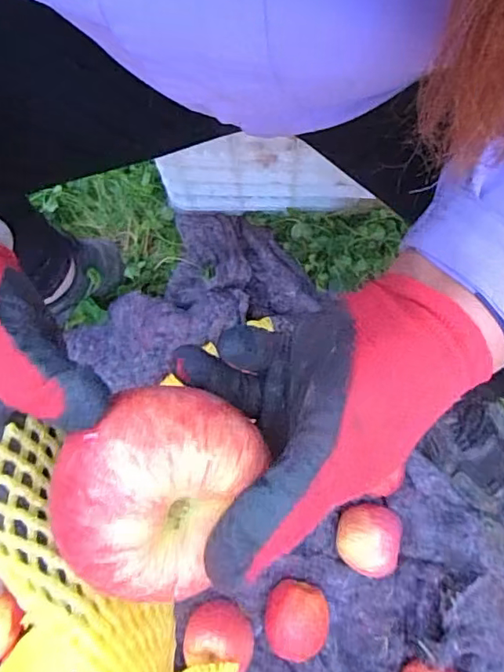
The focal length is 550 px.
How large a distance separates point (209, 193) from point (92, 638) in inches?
25.04

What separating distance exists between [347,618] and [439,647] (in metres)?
0.116

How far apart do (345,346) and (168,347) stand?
0.517 meters

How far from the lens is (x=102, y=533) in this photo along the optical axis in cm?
21.7

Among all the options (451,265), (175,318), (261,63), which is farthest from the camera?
(175,318)

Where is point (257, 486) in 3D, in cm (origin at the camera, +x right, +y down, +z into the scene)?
(0.2, 5.6, 22.5)

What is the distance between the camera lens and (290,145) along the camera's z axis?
626 millimetres

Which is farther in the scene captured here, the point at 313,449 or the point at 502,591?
the point at 502,591

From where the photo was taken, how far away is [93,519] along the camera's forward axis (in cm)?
21.6

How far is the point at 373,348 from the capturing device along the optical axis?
23.3 centimetres

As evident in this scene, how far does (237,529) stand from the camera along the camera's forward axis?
0.219 metres

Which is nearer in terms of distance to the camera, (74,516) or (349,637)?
(74,516)

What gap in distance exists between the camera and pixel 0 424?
0.257 meters

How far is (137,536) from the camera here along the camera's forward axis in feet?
0.729

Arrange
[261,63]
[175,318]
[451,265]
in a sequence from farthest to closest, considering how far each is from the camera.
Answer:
[175,318] → [451,265] → [261,63]

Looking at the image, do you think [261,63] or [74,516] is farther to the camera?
[74,516]

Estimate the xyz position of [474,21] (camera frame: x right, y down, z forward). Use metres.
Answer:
(0.053, -0.075, 0.120)

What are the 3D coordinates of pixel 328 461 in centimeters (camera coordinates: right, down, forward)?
(2.9, 4.6, 22.0)

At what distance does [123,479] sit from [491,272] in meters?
0.173

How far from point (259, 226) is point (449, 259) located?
23.75 inches

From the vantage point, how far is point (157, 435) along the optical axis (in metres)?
0.223

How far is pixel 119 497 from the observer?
0.216 metres

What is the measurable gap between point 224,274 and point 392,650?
516 millimetres
